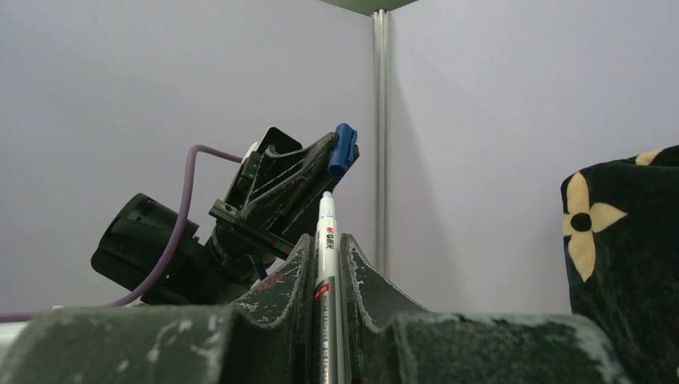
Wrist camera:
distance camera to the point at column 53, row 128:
54.0cm
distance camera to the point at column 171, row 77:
63.8cm
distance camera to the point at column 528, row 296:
70.1cm
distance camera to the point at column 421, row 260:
90.0cm
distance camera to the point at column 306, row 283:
9.1cm
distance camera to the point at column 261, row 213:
23.4cm
